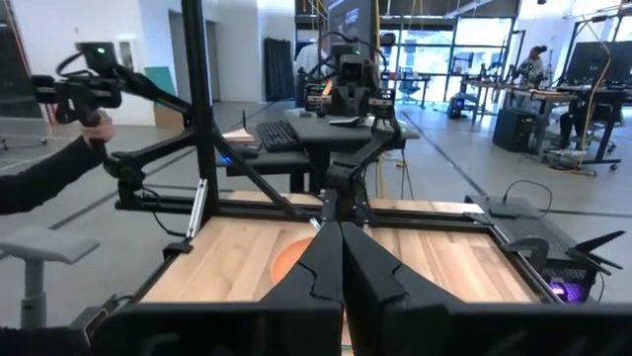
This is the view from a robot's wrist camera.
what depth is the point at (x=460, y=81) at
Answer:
5.344 m or so.
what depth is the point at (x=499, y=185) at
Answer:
3.372 m or so.
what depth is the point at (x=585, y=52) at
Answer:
3.595 m or so.
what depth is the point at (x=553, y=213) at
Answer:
2.872 m or so.
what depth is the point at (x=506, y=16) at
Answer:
5.086 m or so.
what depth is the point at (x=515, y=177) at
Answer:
3.624 m or so.
